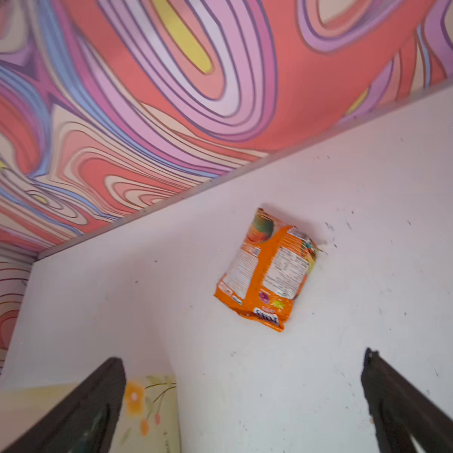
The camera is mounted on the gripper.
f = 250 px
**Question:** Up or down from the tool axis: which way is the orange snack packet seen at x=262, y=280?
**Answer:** down

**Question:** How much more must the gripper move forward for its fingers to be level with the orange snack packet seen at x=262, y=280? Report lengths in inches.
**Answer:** 9.0

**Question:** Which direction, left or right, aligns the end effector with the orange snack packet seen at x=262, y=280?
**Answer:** right

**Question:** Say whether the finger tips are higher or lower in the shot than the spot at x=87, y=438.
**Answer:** higher

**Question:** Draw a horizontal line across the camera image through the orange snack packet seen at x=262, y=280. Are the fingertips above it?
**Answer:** no

